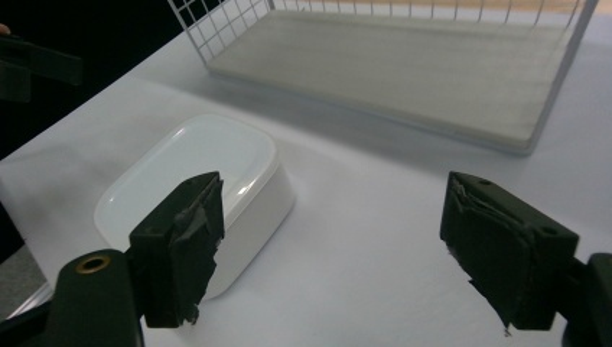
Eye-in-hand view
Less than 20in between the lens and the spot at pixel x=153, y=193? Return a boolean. true
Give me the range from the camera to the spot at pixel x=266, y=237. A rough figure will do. About 24cm from the camera.
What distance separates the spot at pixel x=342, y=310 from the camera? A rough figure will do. About 20cm from the camera.
